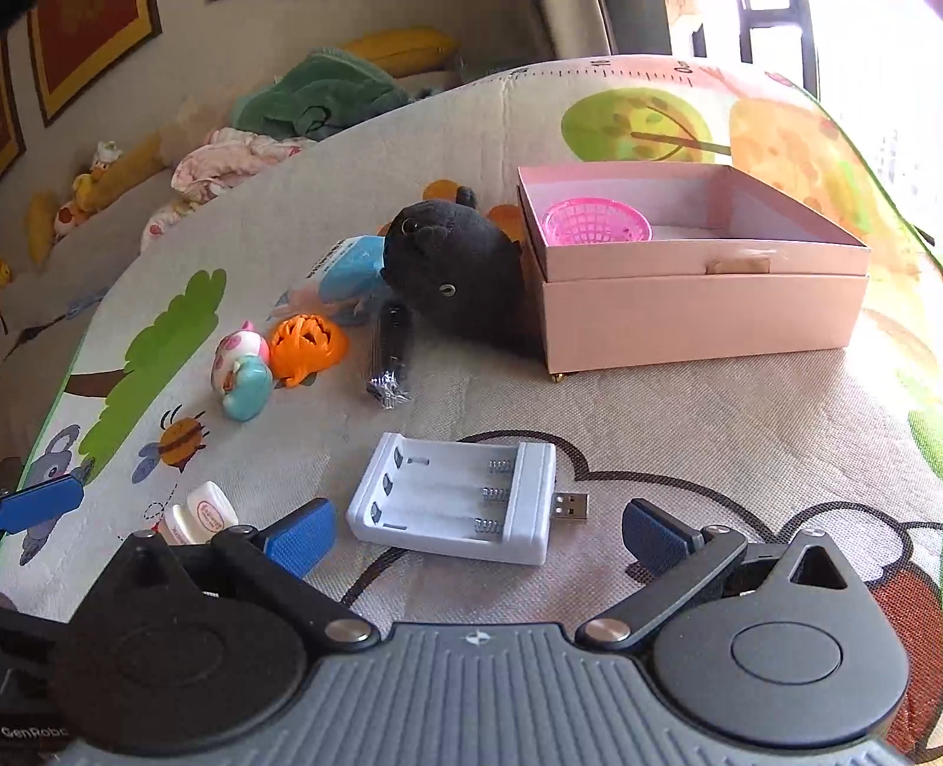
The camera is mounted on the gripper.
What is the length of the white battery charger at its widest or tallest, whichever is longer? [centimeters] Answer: about 9.1 centimeters
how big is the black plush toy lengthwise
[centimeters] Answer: about 11.1 centimeters
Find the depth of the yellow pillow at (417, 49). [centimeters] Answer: about 77.8 centimeters
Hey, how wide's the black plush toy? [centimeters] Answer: about 6.8 centimeters
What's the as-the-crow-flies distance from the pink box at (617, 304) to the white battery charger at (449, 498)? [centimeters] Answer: about 11.6 centimeters
